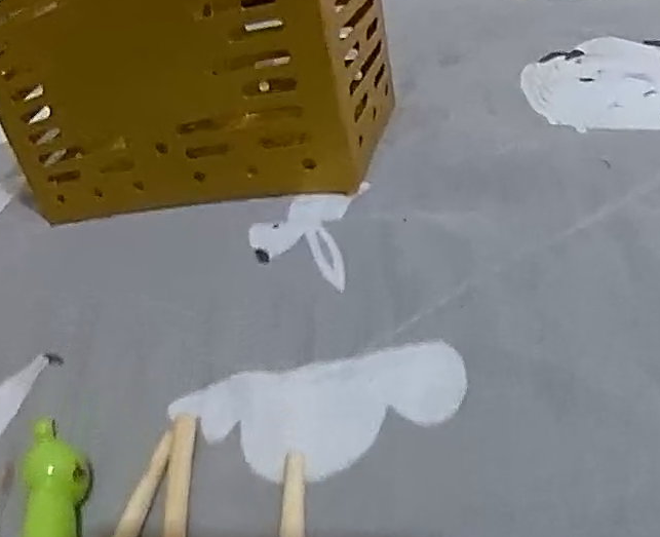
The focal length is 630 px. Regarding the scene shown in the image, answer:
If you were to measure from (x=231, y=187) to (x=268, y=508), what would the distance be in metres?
0.13

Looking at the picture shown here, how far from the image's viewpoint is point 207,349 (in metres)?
0.18

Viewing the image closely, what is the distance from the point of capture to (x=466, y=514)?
4.86 inches

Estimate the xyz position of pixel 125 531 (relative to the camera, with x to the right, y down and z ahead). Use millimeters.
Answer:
(-53, 60, 141)

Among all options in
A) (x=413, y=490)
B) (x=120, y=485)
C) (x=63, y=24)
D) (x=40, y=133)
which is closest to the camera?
(x=413, y=490)

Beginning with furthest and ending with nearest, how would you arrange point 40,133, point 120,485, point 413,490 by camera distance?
point 40,133, point 120,485, point 413,490

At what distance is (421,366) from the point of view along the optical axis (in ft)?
0.52

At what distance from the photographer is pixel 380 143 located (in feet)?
0.79

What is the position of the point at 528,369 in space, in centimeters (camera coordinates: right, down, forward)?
(4.8, 2.4, 14.8)

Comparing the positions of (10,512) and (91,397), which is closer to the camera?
(10,512)

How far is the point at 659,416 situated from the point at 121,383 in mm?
148

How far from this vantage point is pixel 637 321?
0.15 metres

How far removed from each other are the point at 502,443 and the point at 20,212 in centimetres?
26.3

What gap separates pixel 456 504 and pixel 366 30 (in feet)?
0.59

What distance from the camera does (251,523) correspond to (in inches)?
5.35

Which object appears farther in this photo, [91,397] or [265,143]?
[265,143]

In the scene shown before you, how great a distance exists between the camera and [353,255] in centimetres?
19.5

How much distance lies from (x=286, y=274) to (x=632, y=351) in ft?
0.34

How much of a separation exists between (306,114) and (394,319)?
0.08 metres

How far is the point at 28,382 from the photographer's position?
195mm

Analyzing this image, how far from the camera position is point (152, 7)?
195mm

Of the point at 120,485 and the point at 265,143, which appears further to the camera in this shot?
the point at 265,143

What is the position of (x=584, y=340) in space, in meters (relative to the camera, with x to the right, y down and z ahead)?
(0.064, 0.017, 0.149)
